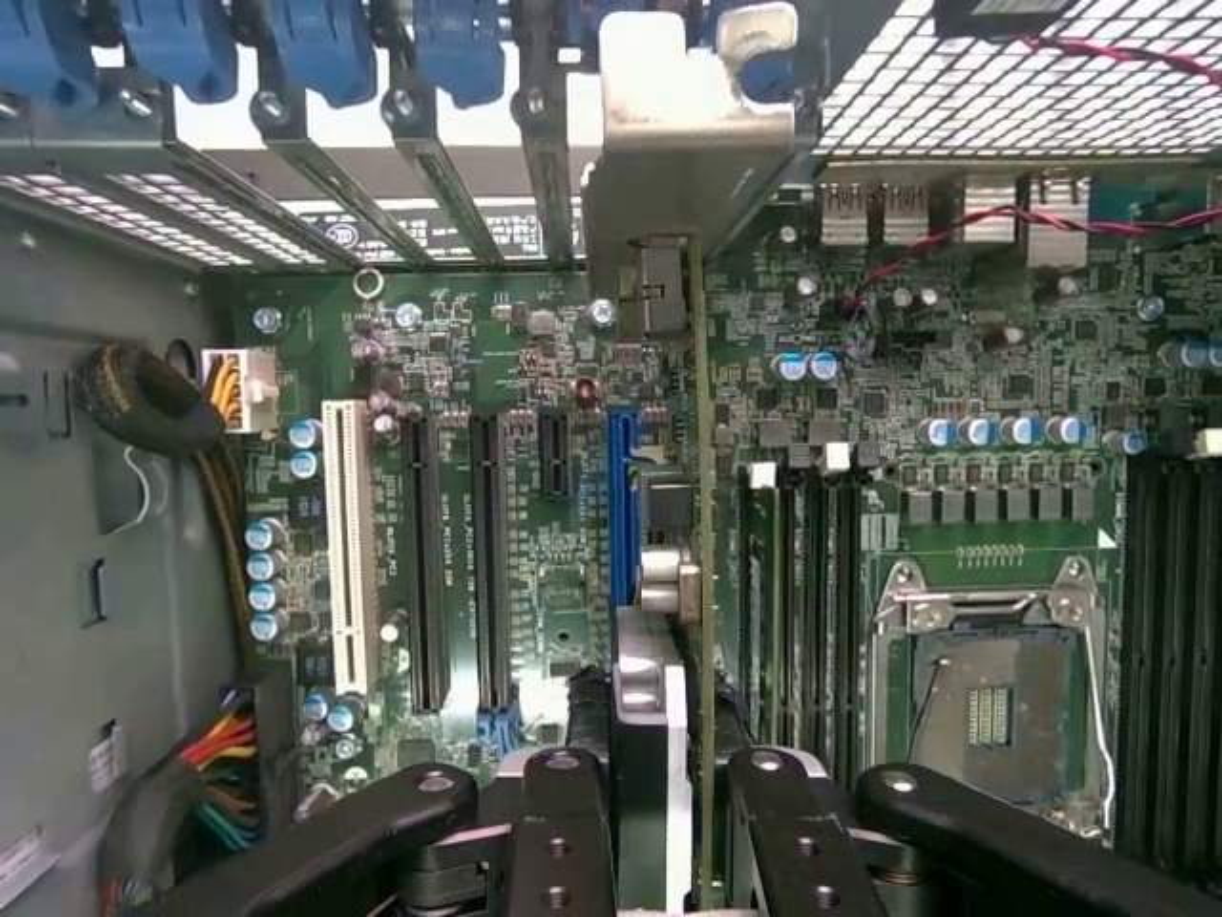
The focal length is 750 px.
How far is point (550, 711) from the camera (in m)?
0.233
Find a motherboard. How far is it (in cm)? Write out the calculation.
Pixel: (927, 430)
Edges: (248, 483), (1125, 531)
Apparent span = √((1125 - 248)² + (531 - 483)²) = 878 px
Real span ≈ 27.4 cm
Distance = focal length · real span / apparent span = 750 · 27.4 / 878 = 23.4 cm
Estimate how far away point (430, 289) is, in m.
0.225
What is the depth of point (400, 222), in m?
0.173
